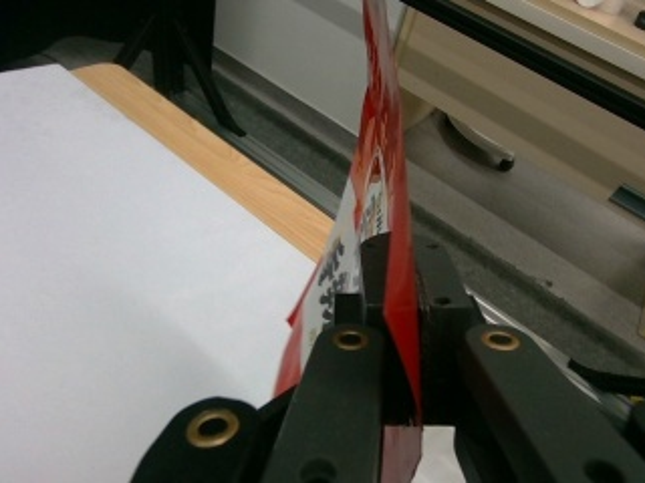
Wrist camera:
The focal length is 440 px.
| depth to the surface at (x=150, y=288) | 1.4 ft |
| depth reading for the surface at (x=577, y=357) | 4.0 ft |
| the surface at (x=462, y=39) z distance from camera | 4.1 ft |
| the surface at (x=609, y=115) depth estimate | 3.6 ft |
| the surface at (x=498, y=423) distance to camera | 0.2 ft |
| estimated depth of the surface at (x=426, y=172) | 5.6 ft |
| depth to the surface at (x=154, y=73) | 5.5 ft |
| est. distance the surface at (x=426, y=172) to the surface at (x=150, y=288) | 4.7 ft |
